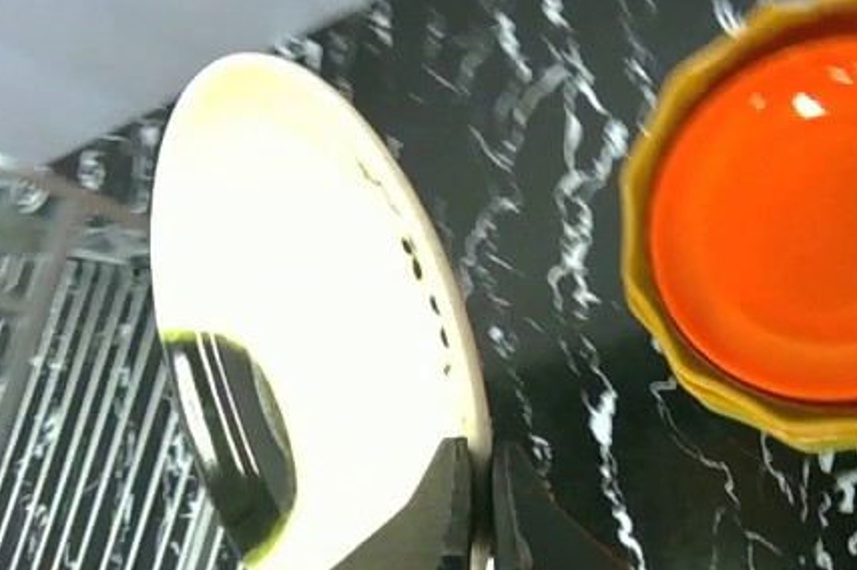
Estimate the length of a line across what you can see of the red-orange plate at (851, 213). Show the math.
Physical span: about 15.2 cm
Opposite edges: (849, 37), (849, 400)
Apparent span = 400 - 37 = 363 px
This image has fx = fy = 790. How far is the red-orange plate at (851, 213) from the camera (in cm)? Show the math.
Distance from the camera = focal length * physical span / apparent span = 790 * 15.2 / 363 = 33.1 cm
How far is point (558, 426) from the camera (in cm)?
42.5
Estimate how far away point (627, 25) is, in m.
0.466
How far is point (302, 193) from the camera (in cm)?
17.0
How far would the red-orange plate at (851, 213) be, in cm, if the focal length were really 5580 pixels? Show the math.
Distance from the camera = focal length * physical span / apparent span = 5580 * 15.2 / 363 = 233.7 cm
